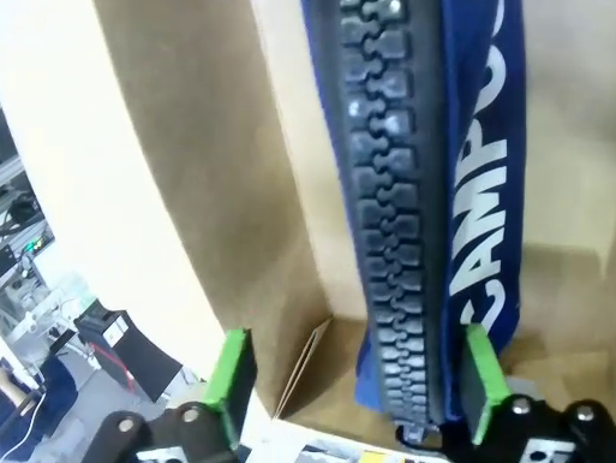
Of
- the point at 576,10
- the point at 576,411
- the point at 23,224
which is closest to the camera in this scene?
the point at 576,411

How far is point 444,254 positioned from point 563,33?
10.5cm

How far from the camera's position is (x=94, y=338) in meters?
1.63

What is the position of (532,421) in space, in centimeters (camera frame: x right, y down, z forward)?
(5.4, 4.6, 8.8)

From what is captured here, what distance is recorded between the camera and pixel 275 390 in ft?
0.73

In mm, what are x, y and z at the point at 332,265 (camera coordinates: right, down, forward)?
(14, 20, 252)

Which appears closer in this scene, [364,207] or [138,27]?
[364,207]

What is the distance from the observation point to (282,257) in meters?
0.22

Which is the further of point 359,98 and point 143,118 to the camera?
point 143,118

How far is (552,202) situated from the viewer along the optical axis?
0.17m

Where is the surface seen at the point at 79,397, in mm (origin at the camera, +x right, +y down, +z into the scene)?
(-1870, 1335, 3010)

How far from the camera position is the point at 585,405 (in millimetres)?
87

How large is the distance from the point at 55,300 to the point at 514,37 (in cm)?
197.1

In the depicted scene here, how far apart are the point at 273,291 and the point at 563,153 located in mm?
153

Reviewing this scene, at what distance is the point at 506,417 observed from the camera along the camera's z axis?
91 millimetres

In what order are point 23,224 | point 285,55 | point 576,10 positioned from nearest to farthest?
point 576,10 → point 285,55 → point 23,224

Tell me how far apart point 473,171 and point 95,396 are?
364.2cm

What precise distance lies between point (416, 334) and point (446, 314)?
0.035 ft

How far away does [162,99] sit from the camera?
0.15m

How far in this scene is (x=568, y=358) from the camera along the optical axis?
21.2 centimetres

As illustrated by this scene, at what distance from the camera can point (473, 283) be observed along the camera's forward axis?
6.93 inches

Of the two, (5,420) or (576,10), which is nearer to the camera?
(576,10)

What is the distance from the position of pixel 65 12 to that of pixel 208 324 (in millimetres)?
145
